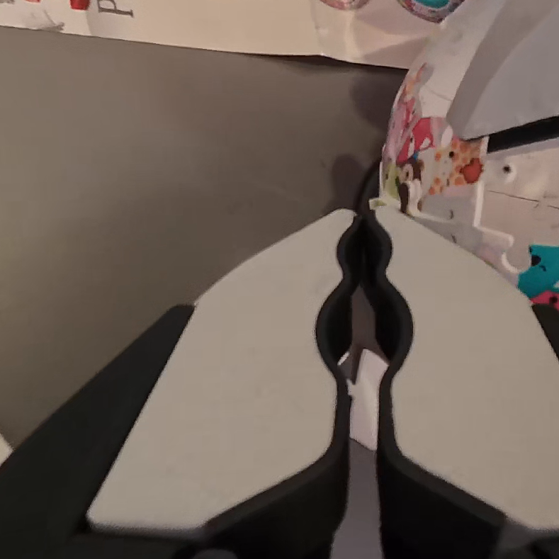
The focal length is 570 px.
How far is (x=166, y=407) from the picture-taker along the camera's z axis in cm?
8.1

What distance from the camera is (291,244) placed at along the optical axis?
0.368 feet

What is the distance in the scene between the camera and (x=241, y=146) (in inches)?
7.52

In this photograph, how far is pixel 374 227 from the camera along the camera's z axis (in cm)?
11.4

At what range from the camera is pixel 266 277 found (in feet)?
0.340

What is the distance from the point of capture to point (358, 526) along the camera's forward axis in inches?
6.93

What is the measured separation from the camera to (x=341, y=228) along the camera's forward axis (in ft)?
0.377
